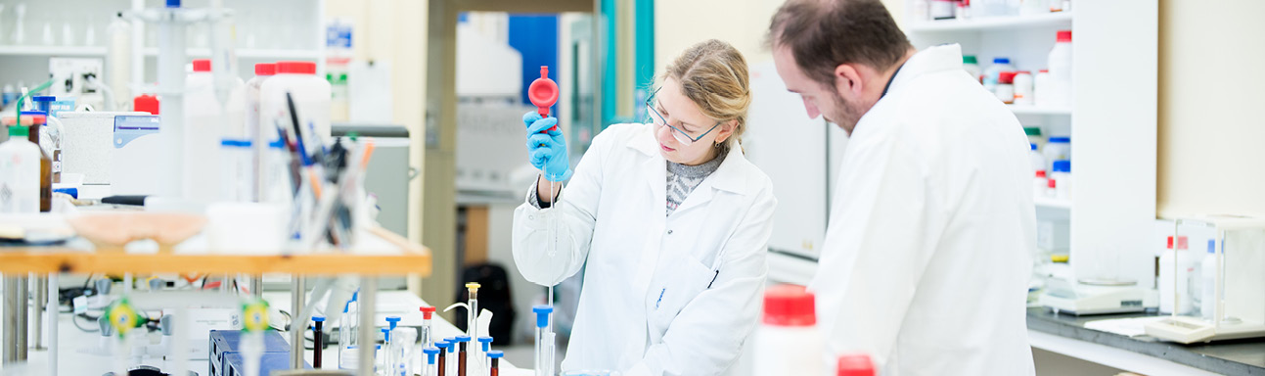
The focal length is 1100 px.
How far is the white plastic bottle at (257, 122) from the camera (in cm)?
142.7
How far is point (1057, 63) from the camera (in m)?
3.252
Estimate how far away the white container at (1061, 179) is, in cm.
324.8
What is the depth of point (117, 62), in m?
3.494
